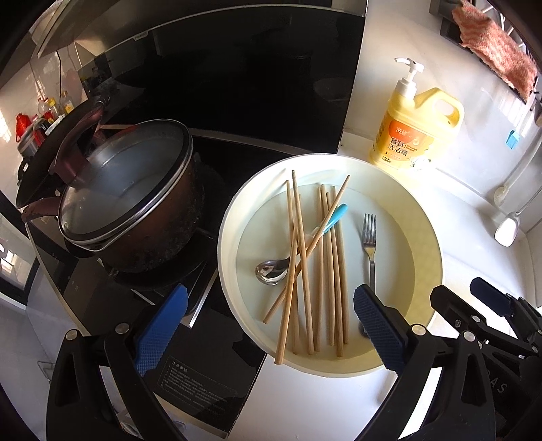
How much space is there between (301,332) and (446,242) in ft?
1.078

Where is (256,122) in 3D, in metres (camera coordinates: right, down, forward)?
(-0.029, -0.207, 0.379)

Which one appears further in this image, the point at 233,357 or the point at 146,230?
the point at 233,357

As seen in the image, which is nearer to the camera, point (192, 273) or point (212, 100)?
point (192, 273)

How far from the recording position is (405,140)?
27.3 cm

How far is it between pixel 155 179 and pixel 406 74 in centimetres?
46.3

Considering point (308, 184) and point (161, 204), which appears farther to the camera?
point (308, 184)

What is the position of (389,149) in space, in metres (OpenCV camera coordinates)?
(0.206, -0.136, 0.303)

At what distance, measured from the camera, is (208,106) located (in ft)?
1.245

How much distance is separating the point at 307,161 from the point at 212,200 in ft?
0.482

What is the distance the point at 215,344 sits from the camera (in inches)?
8.99

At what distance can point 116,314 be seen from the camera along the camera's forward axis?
0.238 meters

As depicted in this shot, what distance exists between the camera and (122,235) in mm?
138

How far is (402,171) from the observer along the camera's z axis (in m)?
0.326

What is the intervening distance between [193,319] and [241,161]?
293mm

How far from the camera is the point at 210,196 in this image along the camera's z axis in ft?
0.923

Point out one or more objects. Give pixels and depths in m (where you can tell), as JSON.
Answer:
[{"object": "blue-and-white handle", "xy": [337, 216], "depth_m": 0.270}, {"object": "white basin", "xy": [430, 244], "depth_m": 0.228}, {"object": "metal fork", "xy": [369, 247], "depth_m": 0.269}, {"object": "yellow dish-soap bottle", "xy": [413, 132], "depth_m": 0.254}, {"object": "glass lid", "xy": [128, 190]}]

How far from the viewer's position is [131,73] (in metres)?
0.352
